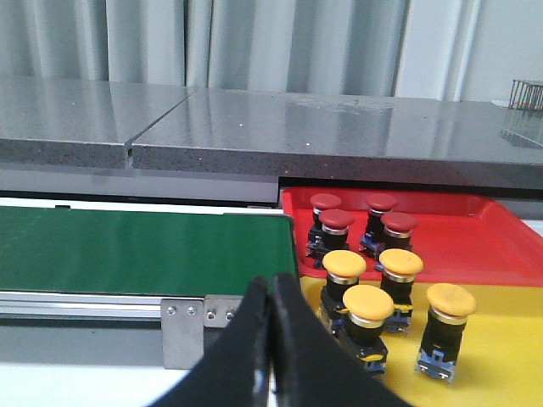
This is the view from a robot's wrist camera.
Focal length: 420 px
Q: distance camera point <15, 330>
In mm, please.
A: The camera is 374 millimeters from point <15, 330>.
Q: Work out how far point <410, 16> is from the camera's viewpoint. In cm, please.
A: 114.0 centimeters.
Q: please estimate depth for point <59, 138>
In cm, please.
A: Roughly 62.1 centimeters from the viewpoint.
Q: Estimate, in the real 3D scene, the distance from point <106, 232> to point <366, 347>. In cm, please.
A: Estimated: 26.3 centimeters.
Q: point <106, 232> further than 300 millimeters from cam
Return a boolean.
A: true
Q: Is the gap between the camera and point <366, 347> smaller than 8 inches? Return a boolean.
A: false
